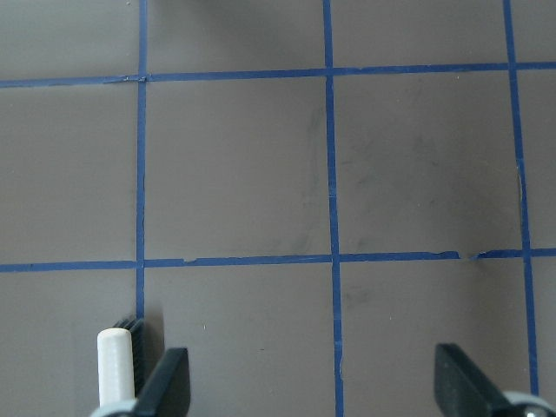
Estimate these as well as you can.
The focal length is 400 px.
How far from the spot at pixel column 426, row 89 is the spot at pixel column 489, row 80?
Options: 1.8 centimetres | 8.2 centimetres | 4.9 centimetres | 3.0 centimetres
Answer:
8.2 centimetres
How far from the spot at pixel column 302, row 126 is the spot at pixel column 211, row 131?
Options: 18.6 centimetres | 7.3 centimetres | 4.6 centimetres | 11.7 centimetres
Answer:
11.7 centimetres
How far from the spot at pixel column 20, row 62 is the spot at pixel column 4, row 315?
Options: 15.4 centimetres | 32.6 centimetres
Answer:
32.6 centimetres
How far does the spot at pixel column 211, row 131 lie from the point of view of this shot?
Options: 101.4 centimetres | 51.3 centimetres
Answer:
51.3 centimetres
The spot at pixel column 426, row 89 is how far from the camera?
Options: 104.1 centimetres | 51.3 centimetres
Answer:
51.3 centimetres
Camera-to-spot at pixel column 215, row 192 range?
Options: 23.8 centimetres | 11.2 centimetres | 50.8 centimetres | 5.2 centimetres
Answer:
50.8 centimetres
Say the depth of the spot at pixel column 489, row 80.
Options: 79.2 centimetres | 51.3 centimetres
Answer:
51.3 centimetres
